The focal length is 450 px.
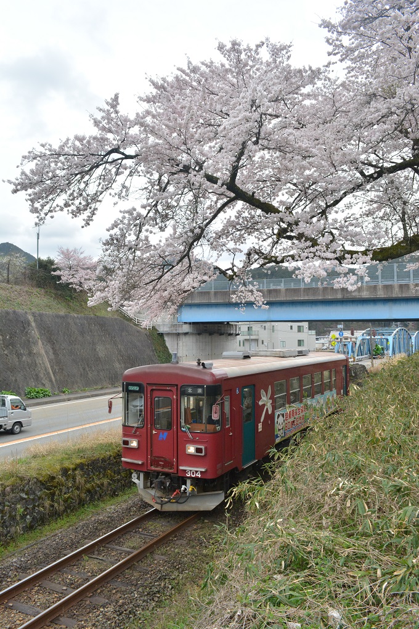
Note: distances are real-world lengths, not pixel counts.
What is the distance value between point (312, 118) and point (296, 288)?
70.9 ft

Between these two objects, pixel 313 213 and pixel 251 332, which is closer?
pixel 313 213

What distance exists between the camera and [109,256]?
10602 mm

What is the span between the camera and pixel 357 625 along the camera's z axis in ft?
10.1

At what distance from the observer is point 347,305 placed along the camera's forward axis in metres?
30.9

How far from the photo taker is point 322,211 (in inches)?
406

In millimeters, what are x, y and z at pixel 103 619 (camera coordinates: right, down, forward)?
(-1285, 3683, 5465)

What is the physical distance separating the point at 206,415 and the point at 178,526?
2.01 metres

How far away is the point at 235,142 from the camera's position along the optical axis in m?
8.49

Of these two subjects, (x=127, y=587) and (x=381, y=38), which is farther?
(x=381, y=38)

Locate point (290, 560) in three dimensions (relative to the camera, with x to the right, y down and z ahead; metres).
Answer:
(0.70, 2.13, 3.92)

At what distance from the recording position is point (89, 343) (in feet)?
106

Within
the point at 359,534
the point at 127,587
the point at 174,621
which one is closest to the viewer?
the point at 359,534

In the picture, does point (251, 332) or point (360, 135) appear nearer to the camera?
point (360, 135)

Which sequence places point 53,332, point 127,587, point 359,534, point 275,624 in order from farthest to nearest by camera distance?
point 53,332 → point 127,587 → point 359,534 → point 275,624

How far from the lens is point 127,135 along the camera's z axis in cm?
961

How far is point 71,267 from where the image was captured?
36938 millimetres

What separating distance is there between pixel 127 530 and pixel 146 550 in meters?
1.04

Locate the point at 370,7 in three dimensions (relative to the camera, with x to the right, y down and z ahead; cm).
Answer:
(322, -612, 903)

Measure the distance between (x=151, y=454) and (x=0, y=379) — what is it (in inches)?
725

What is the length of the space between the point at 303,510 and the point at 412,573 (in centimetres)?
145

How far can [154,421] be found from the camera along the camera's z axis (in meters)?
8.71

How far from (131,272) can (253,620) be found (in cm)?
840
